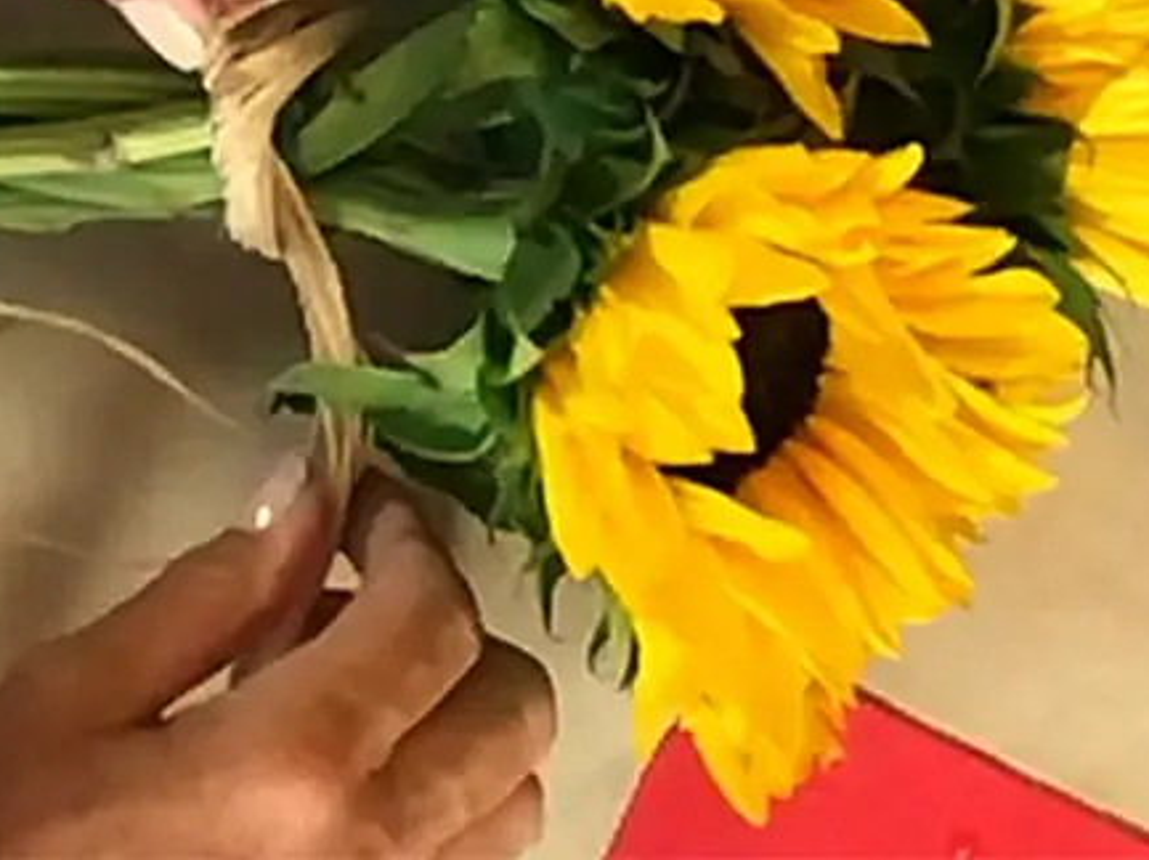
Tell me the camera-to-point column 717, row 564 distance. It's roughly 92 cm from the lens.
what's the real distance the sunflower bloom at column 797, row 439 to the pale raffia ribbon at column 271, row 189 About 11 cm apart.
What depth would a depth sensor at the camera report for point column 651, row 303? Somewhere near 90 cm.
